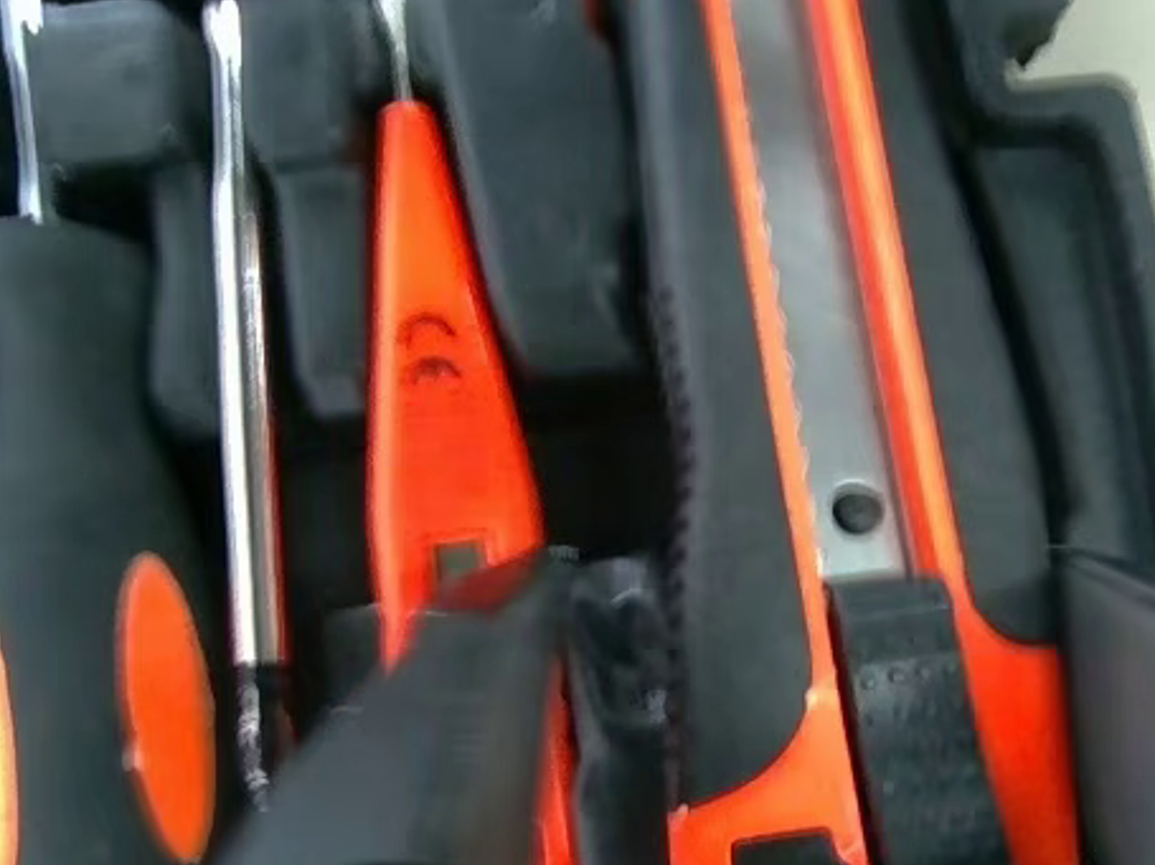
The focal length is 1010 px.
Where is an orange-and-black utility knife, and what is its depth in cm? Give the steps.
Pixel: (874, 795)
Opposite edges: (683, 509), (1038, 486)
Size in pixels = sqrt((1038 - 683)^2 + (509 - 486)^2) = 356 px
Physical size ≈ 3.5 cm
Depth = focal length * physical size / size in pixels = 1010 * 3.5 / 356 = 9.9 cm
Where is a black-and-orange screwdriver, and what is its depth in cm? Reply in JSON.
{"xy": [453, 470], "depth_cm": 10.4}
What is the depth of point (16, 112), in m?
0.112
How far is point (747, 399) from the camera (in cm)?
9.9
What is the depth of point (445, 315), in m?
0.107
